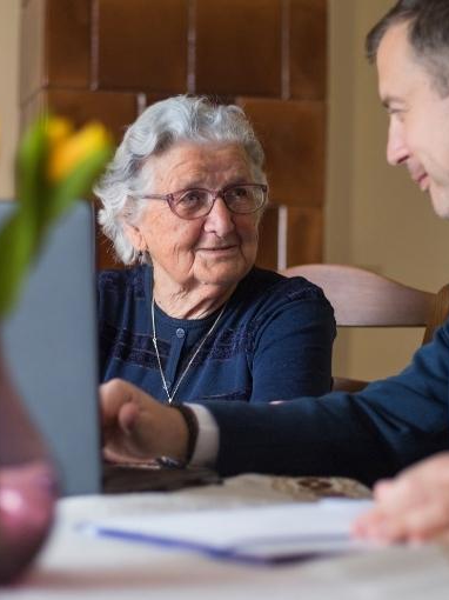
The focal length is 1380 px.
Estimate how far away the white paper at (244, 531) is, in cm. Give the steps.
Edge pixels: (84, 530), (370, 507)
Physical span ≈ 20.0 cm
Span in pixels = sqrt((370 - 84)^2 + (530 - 507)^2) = 287 px
Distance = focal length * physical span / span in pixels = 1380 * 20.0 / 287 = 96.2 cm
